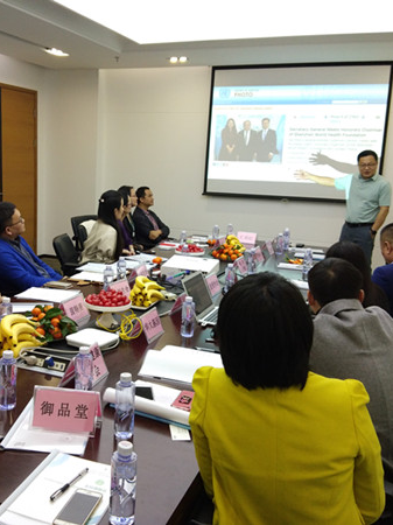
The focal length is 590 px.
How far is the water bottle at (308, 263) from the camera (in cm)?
410.0
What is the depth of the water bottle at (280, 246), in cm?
505.6
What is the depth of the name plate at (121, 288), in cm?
325.7
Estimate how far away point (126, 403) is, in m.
1.57
